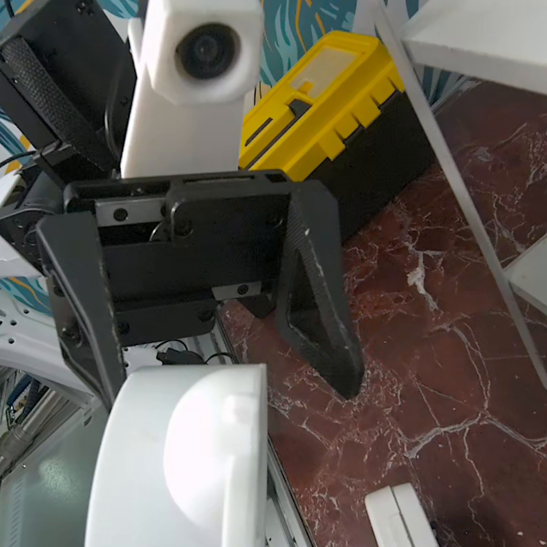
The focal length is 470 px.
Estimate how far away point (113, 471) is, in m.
0.113
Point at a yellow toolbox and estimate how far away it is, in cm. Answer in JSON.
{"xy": [333, 129], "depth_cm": 55.9}
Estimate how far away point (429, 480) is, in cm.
43.0
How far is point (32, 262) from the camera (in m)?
0.324
